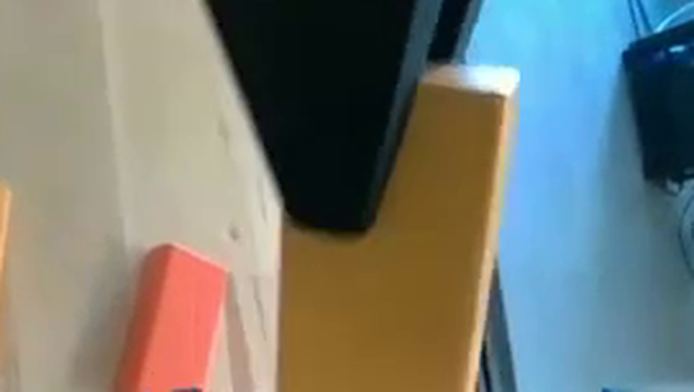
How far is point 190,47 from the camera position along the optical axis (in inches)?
14.42

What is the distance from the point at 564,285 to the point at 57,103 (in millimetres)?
2091

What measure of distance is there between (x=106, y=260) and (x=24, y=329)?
0.04 m

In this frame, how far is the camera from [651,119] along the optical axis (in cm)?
282.1

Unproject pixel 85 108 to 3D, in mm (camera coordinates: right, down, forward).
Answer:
(-100, -33, 320)

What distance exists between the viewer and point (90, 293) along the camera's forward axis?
302 millimetres

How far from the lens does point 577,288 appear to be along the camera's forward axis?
2.31 meters

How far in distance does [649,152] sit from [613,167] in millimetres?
278

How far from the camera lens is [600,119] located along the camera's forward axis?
2633mm

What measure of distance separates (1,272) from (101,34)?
0.11 metres

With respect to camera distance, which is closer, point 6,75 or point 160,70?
point 6,75

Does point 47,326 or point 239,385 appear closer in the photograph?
point 47,326

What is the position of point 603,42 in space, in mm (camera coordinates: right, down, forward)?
(829, -492, 2771)

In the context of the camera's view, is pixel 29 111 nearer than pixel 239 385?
Yes

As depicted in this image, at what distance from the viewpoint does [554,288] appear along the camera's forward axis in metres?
2.23

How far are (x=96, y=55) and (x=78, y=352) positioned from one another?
11.7 cm

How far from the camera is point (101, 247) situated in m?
0.31

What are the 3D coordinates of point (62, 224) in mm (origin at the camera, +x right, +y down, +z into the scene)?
(-104, 10, 301)

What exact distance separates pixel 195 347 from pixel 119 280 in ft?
0.13

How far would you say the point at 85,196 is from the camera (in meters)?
0.31

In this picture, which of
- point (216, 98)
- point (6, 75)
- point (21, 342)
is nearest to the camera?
point (21, 342)

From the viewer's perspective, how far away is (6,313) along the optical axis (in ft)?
0.91

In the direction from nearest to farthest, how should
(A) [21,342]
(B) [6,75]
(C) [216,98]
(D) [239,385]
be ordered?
1. (A) [21,342]
2. (B) [6,75]
3. (D) [239,385]
4. (C) [216,98]
